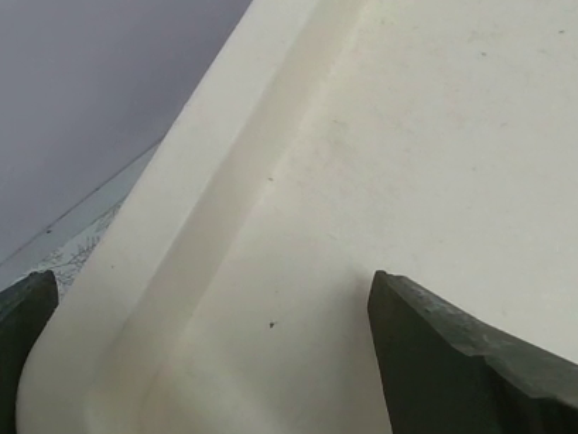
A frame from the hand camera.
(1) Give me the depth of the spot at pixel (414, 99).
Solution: 191 mm
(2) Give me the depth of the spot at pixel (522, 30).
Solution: 201 mm
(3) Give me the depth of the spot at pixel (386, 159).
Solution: 182 mm
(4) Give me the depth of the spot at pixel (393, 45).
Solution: 196 mm
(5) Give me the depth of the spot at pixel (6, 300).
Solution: 114 mm
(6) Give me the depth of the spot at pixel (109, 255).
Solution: 129 mm
